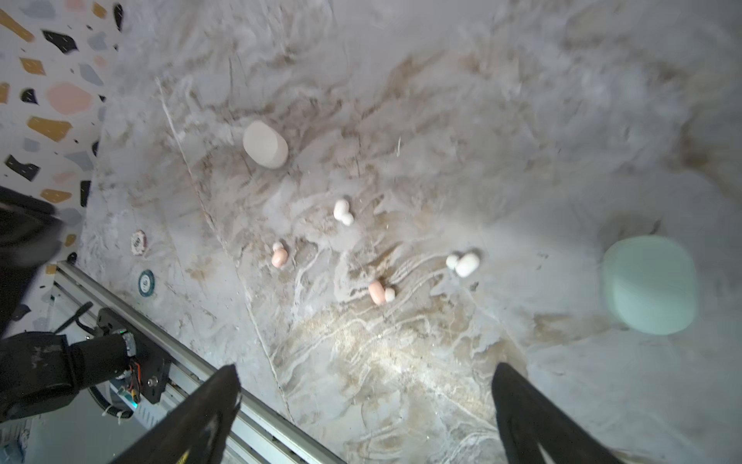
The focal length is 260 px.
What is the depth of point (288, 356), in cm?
30.4
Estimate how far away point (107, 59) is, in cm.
54.9
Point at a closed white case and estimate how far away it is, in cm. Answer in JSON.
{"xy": [265, 144], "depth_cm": 30.5}
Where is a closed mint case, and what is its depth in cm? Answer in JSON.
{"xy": [650, 285], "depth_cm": 16.6}
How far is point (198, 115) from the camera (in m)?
0.40
